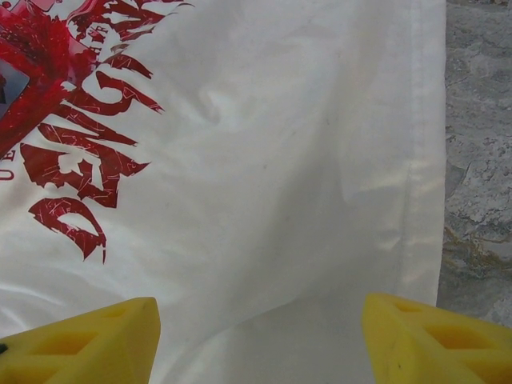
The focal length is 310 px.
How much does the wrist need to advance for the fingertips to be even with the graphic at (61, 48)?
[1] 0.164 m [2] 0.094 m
[1] 0.164 m
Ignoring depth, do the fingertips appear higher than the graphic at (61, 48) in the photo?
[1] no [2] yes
[1] no
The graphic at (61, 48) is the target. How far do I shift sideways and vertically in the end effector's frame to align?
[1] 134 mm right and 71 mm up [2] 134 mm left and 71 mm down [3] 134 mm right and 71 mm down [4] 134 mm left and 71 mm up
[4] 134 mm left and 71 mm up
